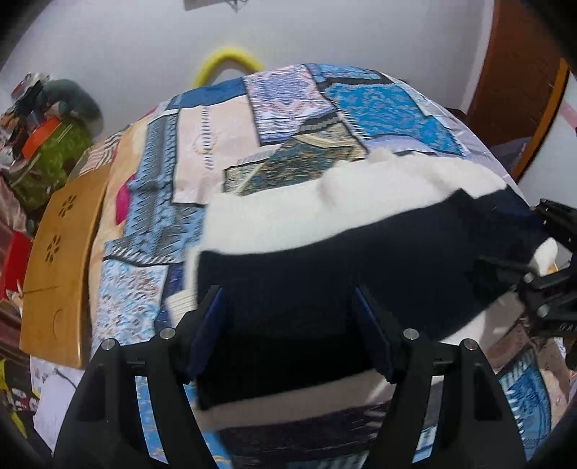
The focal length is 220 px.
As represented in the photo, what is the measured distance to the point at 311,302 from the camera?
0.13 m

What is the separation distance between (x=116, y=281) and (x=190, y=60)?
1.23 m

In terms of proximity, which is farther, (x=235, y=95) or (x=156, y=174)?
(x=235, y=95)

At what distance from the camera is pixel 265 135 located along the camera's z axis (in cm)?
39.0

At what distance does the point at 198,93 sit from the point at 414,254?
0.62 metres

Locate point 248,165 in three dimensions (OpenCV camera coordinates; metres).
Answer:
(-0.073, -0.121, 0.379)

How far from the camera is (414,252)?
0.14 metres

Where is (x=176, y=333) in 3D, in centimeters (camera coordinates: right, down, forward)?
(-4.4, 3.9, 7.2)

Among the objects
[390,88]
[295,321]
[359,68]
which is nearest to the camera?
[295,321]

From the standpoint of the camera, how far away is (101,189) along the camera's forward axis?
0.39 m

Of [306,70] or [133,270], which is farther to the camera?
[306,70]

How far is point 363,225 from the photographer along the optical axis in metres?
0.16

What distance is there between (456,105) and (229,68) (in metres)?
2.06

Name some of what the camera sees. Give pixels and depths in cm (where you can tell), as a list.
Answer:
- yellow ring (227,61)
- wooden door (519,83)
- wooden board (61,260)
- patchwork bedspread (389,108): 41.6 cm

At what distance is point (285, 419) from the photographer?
0.313ft

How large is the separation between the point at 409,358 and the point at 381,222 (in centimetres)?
11.5

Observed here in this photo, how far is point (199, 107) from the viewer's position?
42.5 cm

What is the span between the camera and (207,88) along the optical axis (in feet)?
1.64
